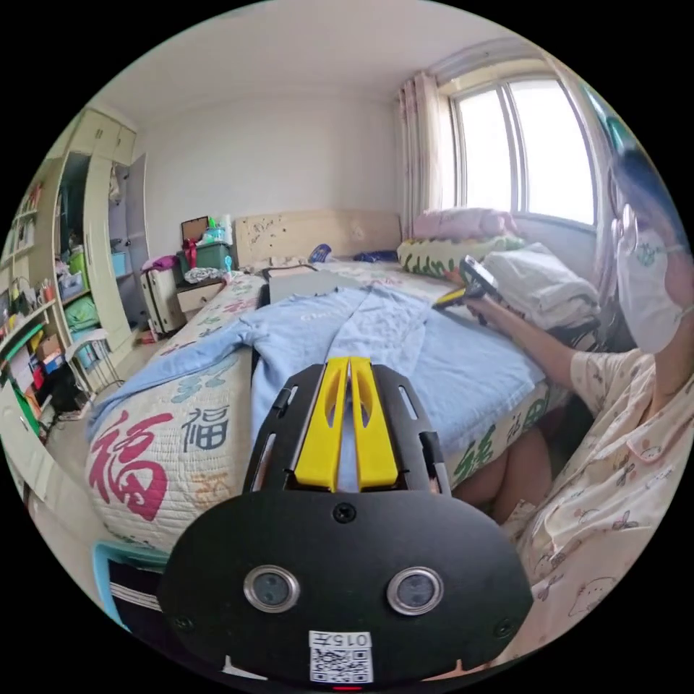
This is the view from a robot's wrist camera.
I need to know: is pixel x=247, y=382 over 900 mm from the camera?
a: No
b: Yes
Answer:
a
Camera distance of pixel x=387, y=256?
a: 1403 mm
b: 3618 mm
c: 2253 mm
Answer:
c
Pixel x=348, y=196 or pixel x=221, y=217: which one is farther away from the camera?
a: pixel x=348, y=196
b: pixel x=221, y=217
Answer:
a
Find the depth of pixel x=389, y=409.
a: 45 mm
b: 85 mm
Answer:
b
Estimate how far from the lens pixel x=240, y=404 is.
a: 101 mm
b: 306 mm
c: 176 mm
d: 58 mm
Answer:
b
distance from pixel x=387, y=256 to pixel x=233, y=390?
a: 4472 mm
b: 2375 mm
c: 670 mm
d: 1262 mm
Answer:
b
Measure how far pixel x=221, y=217 and pixel x=247, y=382 are from each other.
a: 2516 mm
b: 556 mm
c: 1183 mm
d: 262 mm
Answer:
a
